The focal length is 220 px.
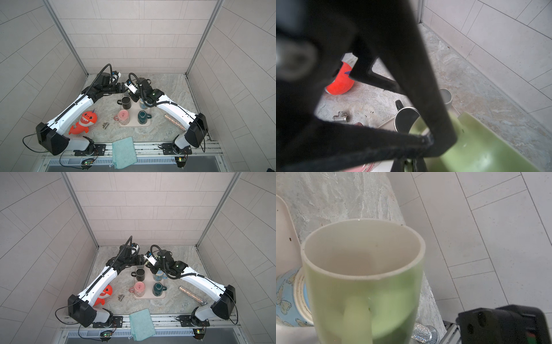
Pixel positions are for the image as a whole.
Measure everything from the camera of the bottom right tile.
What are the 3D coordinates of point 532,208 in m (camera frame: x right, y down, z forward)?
(0.278, -0.122, 0.678)

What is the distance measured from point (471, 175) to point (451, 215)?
12.1cm

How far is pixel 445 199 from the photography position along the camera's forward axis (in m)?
0.746

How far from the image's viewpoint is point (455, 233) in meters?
0.767

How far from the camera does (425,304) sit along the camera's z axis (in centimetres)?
71.7

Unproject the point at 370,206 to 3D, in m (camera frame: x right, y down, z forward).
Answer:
(-0.121, -0.133, 0.600)

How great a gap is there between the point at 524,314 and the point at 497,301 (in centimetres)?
66.5

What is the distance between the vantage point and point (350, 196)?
21.27 inches

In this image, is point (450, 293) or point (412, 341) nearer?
point (412, 341)

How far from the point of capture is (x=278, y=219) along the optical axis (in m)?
0.350

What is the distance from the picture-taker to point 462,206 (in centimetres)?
73.5

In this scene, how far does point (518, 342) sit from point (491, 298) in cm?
67.4

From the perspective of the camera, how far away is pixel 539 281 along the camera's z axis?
2.370 ft

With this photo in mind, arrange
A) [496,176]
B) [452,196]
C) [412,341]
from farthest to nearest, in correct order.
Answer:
[452,196], [496,176], [412,341]

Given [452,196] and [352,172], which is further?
[452,196]

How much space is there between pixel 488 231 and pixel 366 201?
0.358 metres

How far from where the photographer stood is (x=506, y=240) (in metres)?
0.722
